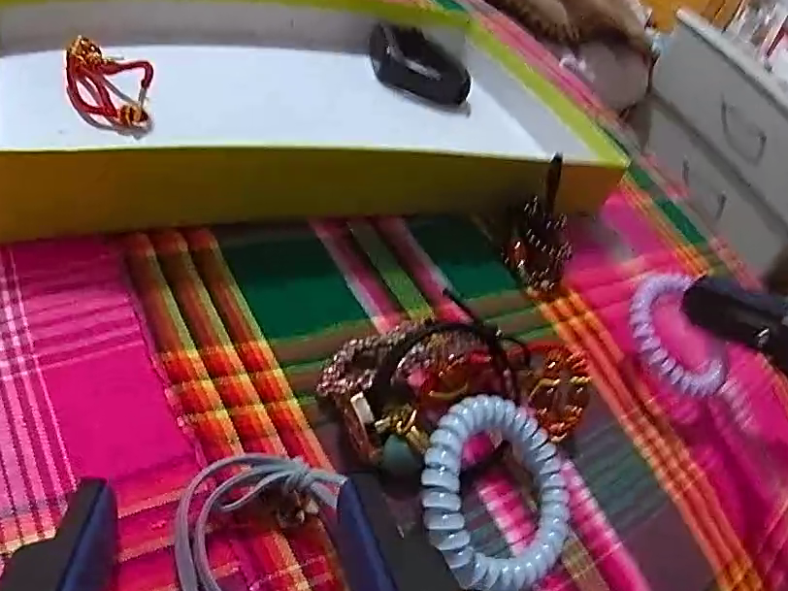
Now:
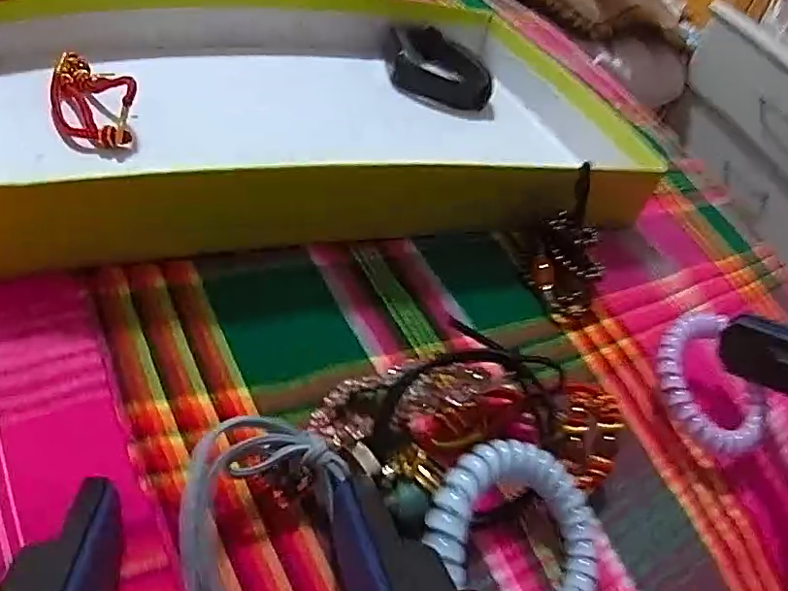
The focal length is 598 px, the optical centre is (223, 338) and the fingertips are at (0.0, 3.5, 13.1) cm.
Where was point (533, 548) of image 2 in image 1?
[517, 485]
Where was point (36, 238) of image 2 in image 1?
[71, 201]
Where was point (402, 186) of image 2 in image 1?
[391, 170]
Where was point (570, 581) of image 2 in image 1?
[546, 524]
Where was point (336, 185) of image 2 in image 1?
[341, 166]
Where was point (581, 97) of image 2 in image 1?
[551, 96]
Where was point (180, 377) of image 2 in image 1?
[206, 330]
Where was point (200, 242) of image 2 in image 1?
[216, 212]
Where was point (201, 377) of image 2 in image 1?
[226, 329]
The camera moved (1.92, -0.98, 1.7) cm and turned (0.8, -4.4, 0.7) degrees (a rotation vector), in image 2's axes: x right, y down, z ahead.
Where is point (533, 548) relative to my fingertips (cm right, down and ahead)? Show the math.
Match in image 1: (517, 485)
Lens distortion: too large to triangulate
Estimated depth ~ 12.9 cm
Right of the camera ~ 7.8 cm
Down from the camera ~ 5.3 cm
From the fingertips = (right, down, depth) - fingertips = (7.8, 5.3, 12.9) - (0.0, 3.5, 13.1) = (7.8, 1.8, -0.2) cm
Between the fingers? no
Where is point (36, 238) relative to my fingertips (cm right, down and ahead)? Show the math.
Match in image 1: (71, 201)
Lens distortion: small
Corrected for the turn = (71, 201) rotated by (-0.8, 4.4, -0.7) degrees = (118, 213)
Shift in x = 118 - 36 = 82 px
Pixels from centre = 118 - 223 = -105 px
Depth = (focal length * move right - pixels from centre * move ahead) / shift = (598 * 1.92 - (-105) * 1.7) / 82 = (1148.16 - (-178.5)) / 82 = 1326.66 / 82 = 16.2 cm
Right of the camera ~ -5.3 cm
Down from the camera ~ -2.8 cm
From the fingertips = (right, down, depth) - fingertips = (-5.3, -2.8, 16.2) - (0.0, 3.5, 13.1) = (-5.3, -6.3, 3.1) cm
Between the fingers? no
